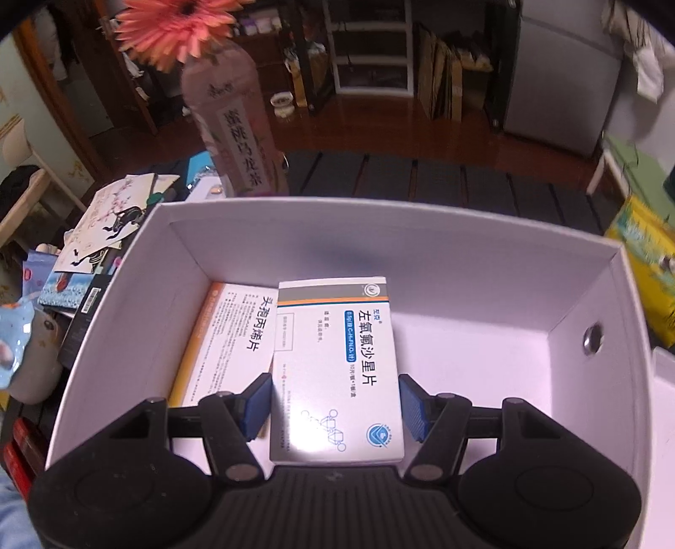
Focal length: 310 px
distance camera to the open white carton at (127, 296): 15 centimeters.
the orange-edged medicine box at (230, 338) distance from viewpoint: 22 centimeters.
which farther pixel (353, 80) or pixel (369, 309): Pixel (353, 80).
shallower of pixel (519, 281) and pixel (527, 105): Pixel (519, 281).
straight-line distance pixel (353, 80) to the orange-edged medicine box at (230, 338): 178 centimeters.
pixel (264, 229) camera distance: 18 centimeters.
farther object (pixel (511, 95) | pixel (358, 370)): Pixel (511, 95).
distance between the open white carton at (127, 296) and pixel (527, 105): 154 centimeters.
